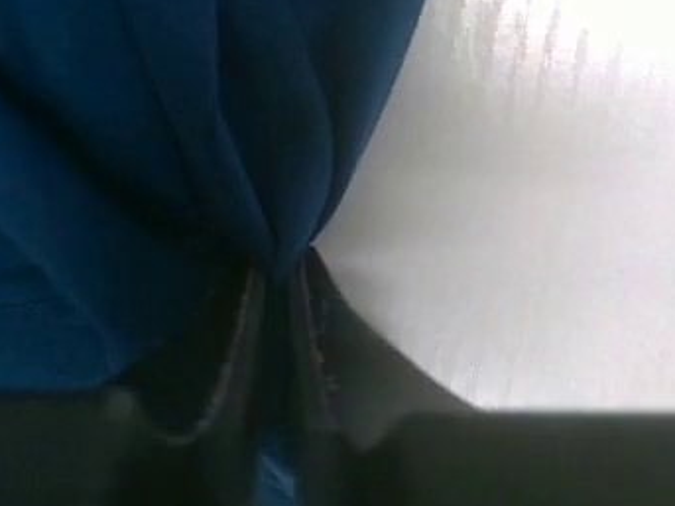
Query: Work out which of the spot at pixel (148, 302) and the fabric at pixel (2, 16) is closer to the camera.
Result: the fabric at pixel (2, 16)
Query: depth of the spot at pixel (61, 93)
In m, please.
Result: 0.133 metres
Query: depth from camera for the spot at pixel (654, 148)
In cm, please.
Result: 14.2 centimetres
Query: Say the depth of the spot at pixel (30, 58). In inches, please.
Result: 5.2 inches
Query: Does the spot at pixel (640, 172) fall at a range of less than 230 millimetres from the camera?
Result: yep
